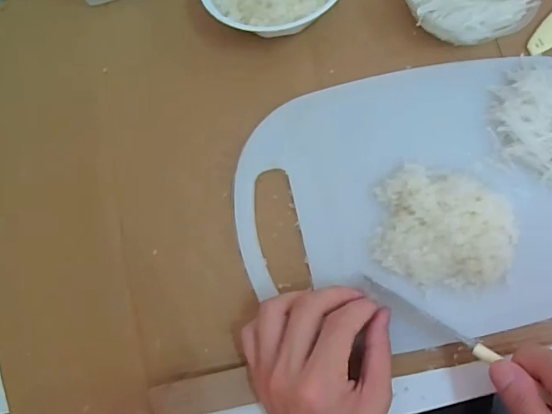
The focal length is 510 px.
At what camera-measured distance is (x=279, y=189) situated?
1.248 ft

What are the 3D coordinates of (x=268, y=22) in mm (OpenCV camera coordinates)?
(-10, -138, 364)

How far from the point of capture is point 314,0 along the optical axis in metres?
0.36

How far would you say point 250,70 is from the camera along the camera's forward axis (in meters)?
0.40

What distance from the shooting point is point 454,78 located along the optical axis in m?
0.39

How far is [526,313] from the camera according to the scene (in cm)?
34.0

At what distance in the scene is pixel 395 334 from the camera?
0.35m

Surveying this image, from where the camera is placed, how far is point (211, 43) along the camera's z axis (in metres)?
0.40

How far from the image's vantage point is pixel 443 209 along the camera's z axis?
340mm

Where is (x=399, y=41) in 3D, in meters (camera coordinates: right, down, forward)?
(0.094, -0.139, 0.396)

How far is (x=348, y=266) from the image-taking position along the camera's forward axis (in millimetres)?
363

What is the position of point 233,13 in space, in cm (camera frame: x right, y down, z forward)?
(-3.6, -15.1, 37.8)
